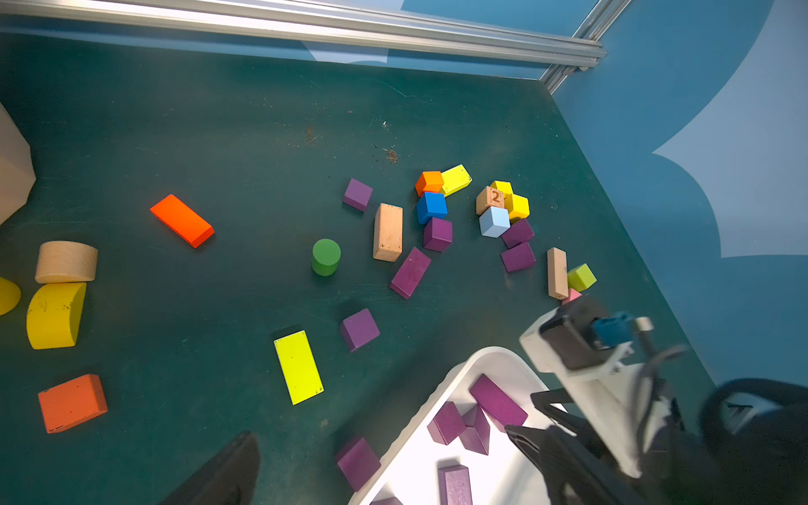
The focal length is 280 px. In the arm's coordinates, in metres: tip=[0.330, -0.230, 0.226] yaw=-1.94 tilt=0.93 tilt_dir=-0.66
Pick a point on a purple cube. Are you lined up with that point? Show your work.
Purple cube: at (357, 328)
Where the gripper would land, going straight down: (323, 414)
Error right in the image: about 0.023 m
Error up in the image: about 0.072 m
Image right, in the arm's axes = (cos(yaw), sin(yaw)) = (cos(-1.94), sin(-1.94)) = (-0.361, -0.933)
Image up, in the arm's axes = (-sin(yaw), cos(yaw)) = (0.933, -0.361)
Move = error right * image right + error up * image up = 0.023 * (-0.361, -0.933) + 0.072 * (0.933, -0.361) = (0.059, -0.047) m
Goal = tip + move = (0.330, -0.230) + (0.059, -0.047) = (0.389, -0.277) m
Length of the move = sqrt(0.059^2 + (-0.047)^2) = 0.075 m
Lined up (within 0.02 m)? 0.075 >= 0.02, so no
